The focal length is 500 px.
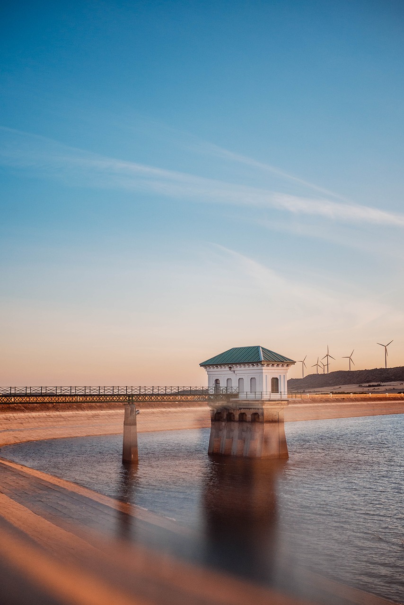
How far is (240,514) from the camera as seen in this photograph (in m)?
33.0

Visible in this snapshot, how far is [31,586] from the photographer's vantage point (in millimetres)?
17484

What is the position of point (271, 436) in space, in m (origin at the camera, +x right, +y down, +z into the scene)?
(7.78, 15.01, 55.38)

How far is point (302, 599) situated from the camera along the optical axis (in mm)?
19484

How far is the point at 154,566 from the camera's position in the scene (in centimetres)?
2152

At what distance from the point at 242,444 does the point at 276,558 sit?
103ft

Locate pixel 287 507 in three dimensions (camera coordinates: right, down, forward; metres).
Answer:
(6.04, 14.51, 35.12)

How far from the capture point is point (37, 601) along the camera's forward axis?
1636 cm

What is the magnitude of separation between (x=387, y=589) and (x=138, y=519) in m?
13.8

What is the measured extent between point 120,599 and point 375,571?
41.6 feet

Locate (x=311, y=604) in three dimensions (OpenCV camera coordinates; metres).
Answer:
(4.17, 11.54, 18.97)

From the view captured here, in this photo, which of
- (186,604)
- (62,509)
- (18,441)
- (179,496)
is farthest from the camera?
(18,441)

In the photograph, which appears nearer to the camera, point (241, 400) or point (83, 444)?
point (241, 400)

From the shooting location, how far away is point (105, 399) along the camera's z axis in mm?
54531

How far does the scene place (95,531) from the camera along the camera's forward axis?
2514 centimetres

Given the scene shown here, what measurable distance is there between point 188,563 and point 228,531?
21.7 ft

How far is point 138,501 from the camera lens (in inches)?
1378

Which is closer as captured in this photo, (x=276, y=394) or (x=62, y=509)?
(x=62, y=509)

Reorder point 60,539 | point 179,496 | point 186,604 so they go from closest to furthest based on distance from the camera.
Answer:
point 186,604, point 60,539, point 179,496

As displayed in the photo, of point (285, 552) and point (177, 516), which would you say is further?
point (177, 516)

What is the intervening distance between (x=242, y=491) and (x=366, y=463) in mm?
24586

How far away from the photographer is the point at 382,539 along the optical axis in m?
28.5

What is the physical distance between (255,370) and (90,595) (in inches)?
1636
